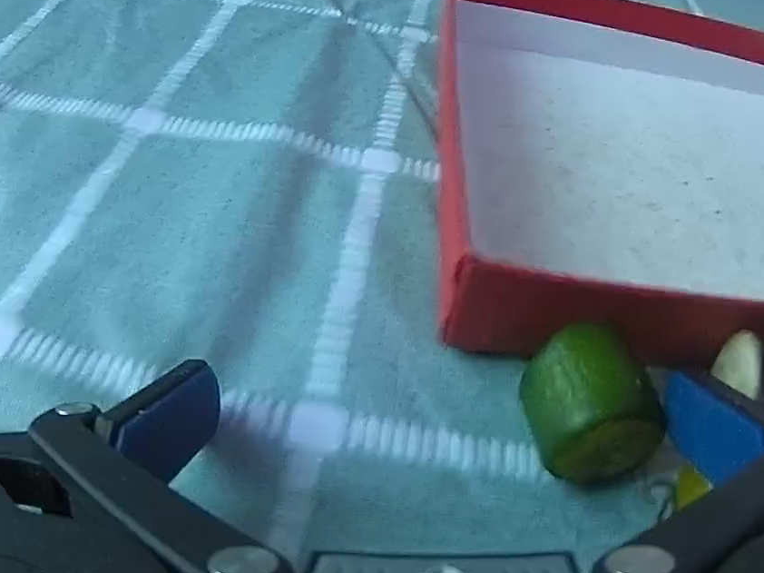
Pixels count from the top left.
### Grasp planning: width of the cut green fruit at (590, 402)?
0.029 m

